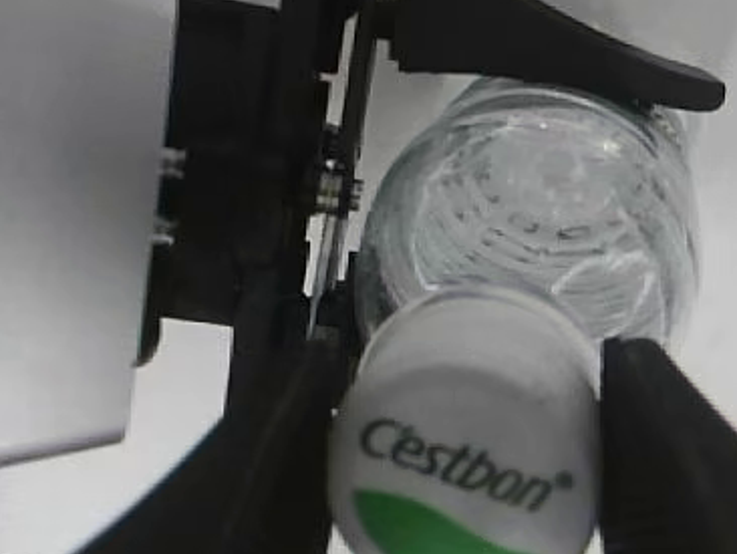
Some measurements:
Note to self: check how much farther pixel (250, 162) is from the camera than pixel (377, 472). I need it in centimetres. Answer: 6.2
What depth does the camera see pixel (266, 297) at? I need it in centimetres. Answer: 19.4
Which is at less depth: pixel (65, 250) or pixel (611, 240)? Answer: pixel (65, 250)
